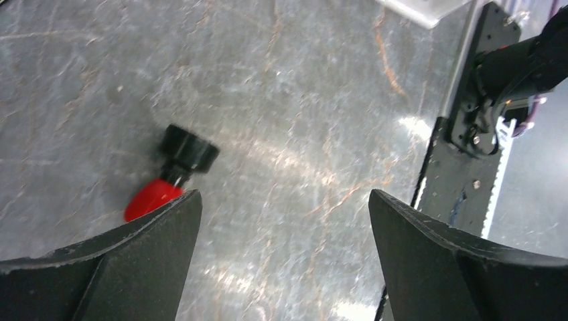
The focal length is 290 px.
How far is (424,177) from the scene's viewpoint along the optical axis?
32.7 cm

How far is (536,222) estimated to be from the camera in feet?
1.317

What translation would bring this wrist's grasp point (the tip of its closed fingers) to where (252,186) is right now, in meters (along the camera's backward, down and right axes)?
(-0.103, 0.004, -0.030)

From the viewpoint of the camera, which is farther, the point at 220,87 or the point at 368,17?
the point at 368,17

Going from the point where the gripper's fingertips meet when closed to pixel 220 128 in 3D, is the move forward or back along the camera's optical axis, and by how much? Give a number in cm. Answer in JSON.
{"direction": "forward", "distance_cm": 9.4}

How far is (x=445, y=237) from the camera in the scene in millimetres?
86

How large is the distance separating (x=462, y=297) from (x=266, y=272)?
20.6 centimetres

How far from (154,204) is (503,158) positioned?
0.417 m

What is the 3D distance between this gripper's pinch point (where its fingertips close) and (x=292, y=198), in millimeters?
118

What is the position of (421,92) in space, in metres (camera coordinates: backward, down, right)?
(-0.329, -0.079, 0.152)

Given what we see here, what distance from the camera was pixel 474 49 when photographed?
0.352 metres

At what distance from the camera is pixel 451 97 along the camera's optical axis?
1.132 feet

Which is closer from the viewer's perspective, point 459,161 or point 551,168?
point 459,161

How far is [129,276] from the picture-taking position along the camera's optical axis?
0.081 m

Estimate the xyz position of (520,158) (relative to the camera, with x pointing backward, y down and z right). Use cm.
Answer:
(-39.2, -0.4, 31.7)

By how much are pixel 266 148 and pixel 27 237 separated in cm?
18.0

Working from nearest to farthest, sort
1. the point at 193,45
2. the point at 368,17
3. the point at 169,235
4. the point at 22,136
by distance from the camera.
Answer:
1. the point at 169,235
2. the point at 22,136
3. the point at 193,45
4. the point at 368,17

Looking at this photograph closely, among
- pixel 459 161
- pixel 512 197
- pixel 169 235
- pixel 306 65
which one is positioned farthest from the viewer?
pixel 512 197

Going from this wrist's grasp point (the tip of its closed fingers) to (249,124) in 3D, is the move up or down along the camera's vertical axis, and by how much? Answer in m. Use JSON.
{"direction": "up", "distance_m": 0.051}

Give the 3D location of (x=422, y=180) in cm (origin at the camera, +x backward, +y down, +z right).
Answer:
(-32.6, 2.1, 15.1)

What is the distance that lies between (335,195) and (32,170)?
0.239m

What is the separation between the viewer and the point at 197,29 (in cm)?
23.7

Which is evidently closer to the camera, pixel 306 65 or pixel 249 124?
pixel 249 124

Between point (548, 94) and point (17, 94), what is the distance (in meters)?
0.610

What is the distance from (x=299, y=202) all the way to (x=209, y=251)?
0.290 feet

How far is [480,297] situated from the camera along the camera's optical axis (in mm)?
64

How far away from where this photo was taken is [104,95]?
211 mm
